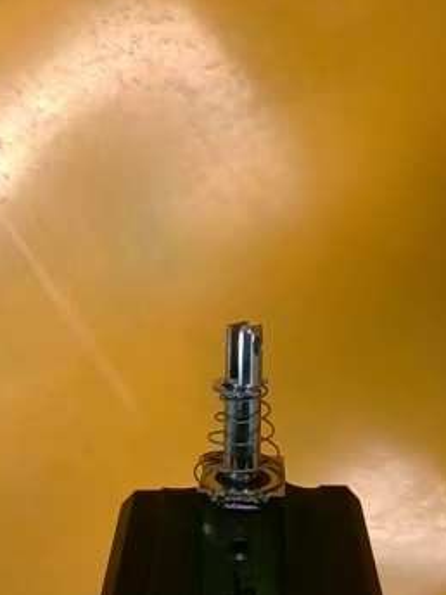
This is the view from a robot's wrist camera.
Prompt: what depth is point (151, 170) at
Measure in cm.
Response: It's roughly 18.0 cm from the lens.

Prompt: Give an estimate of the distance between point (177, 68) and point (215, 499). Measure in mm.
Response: The distance is about 109 mm.

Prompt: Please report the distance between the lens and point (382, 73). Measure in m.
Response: 0.165 m, roughly.

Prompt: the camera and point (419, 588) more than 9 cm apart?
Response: Yes.

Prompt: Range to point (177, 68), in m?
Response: Depth: 0.170 m.

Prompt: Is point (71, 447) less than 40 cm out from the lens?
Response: Yes.

